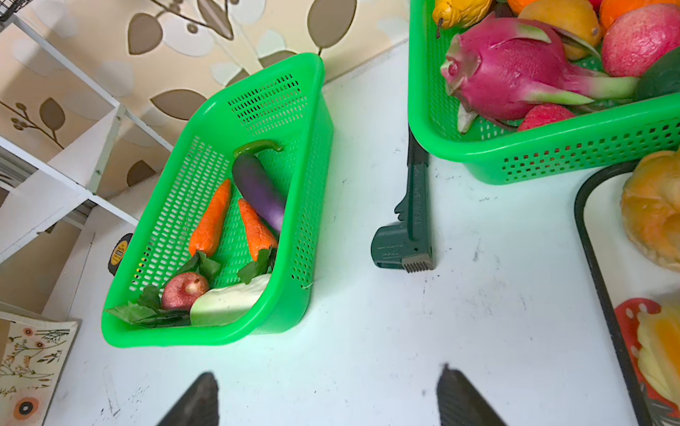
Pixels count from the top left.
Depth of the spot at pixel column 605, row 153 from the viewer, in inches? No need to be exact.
11

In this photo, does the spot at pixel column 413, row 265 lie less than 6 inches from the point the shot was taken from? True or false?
false

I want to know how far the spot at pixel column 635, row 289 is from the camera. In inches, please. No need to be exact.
10

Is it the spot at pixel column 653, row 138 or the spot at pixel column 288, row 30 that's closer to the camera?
spot at pixel column 653, row 138

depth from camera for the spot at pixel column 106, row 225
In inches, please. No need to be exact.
29

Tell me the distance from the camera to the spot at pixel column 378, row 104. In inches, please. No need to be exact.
20

